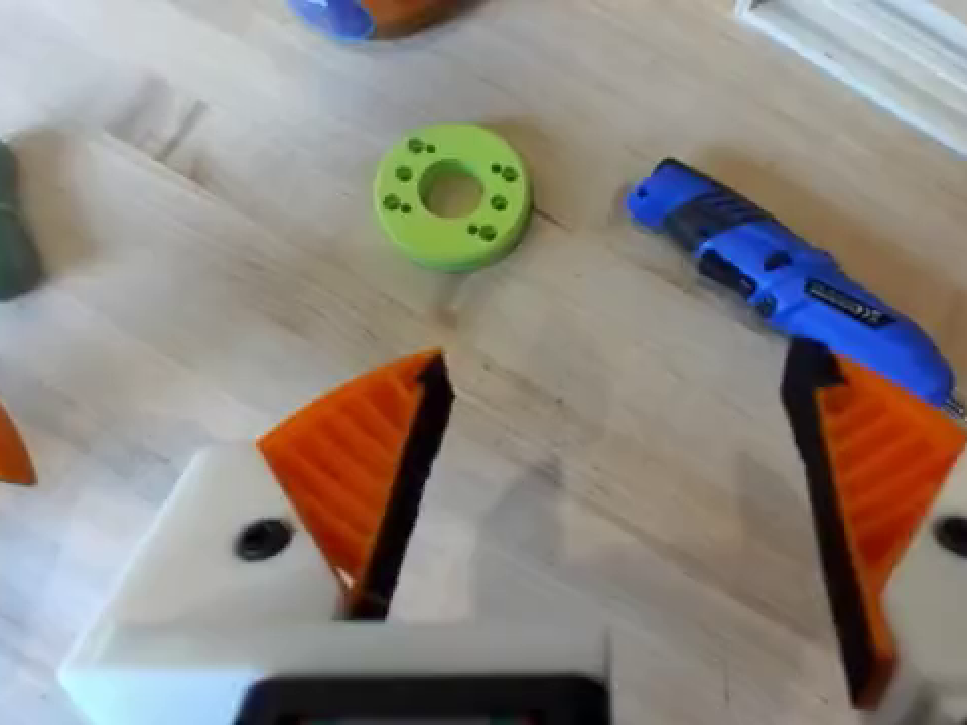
- width (the screwdriver at pixel (798, 286)): 2 inches
- the screwdriver at pixel (798, 286) end-to-end length: 9 inches
- the screwdriver at pixel (798, 286) camera depth: 16 inches
